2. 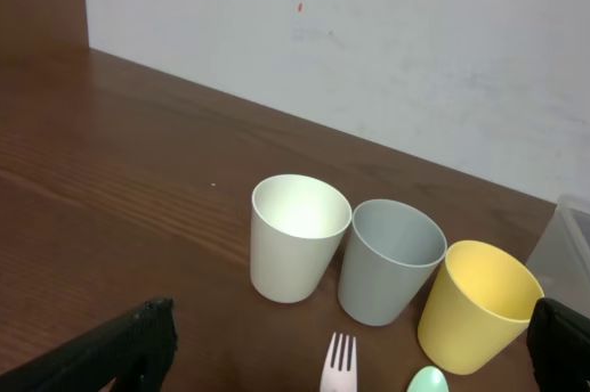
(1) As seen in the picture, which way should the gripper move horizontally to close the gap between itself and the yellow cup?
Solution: Right.
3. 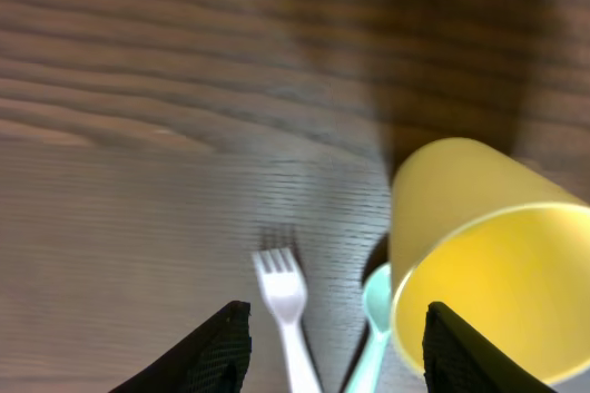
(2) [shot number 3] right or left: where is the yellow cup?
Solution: Right.
